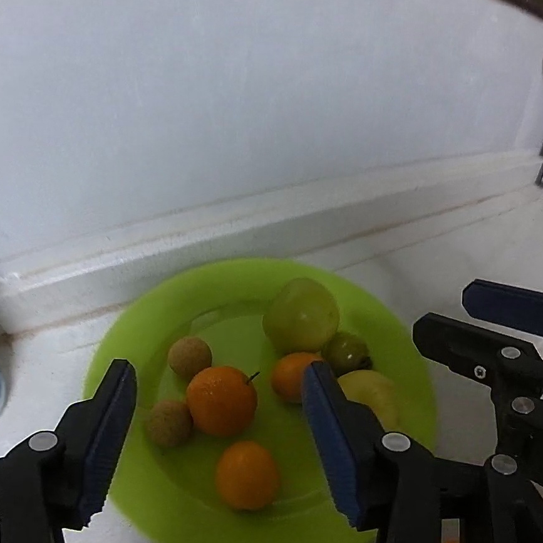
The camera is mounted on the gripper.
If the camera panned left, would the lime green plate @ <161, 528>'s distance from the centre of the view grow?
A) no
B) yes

A

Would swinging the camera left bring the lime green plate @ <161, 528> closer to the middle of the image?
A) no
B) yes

B

